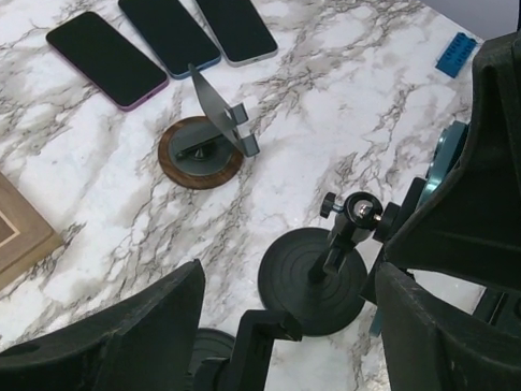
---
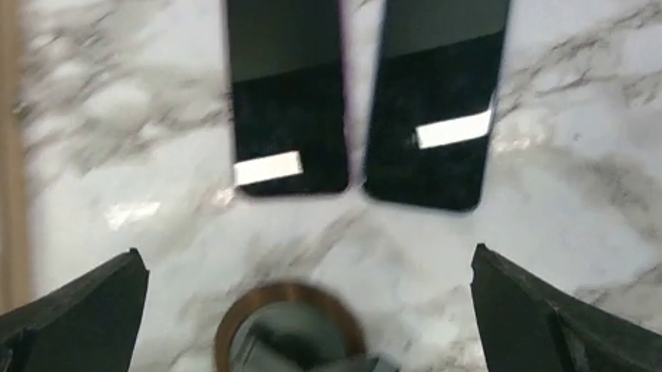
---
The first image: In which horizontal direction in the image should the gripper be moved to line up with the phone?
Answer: Left
